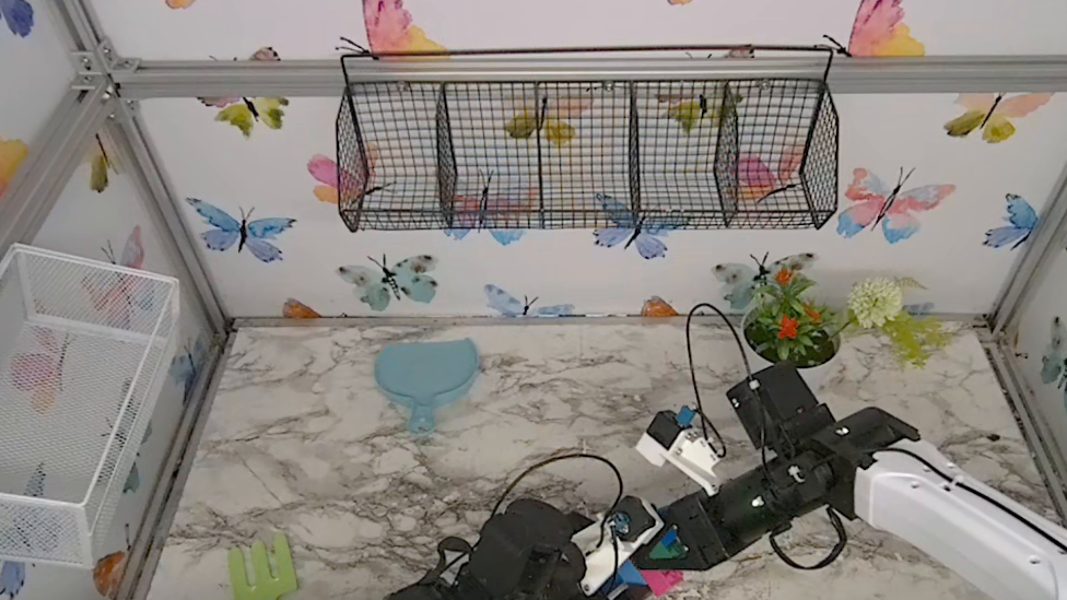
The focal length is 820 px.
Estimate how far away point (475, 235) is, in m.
1.158
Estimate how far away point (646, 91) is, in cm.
95.2
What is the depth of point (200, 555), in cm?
99.1
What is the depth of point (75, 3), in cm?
87.9
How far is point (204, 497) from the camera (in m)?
1.047
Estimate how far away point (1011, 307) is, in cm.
122.8
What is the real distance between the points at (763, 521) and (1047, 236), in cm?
70.9
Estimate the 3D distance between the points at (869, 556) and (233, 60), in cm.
95.3
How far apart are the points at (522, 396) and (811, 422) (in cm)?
53.0
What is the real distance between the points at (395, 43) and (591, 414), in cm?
52.2
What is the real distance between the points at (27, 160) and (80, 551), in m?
0.431
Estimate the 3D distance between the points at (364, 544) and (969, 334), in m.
0.916
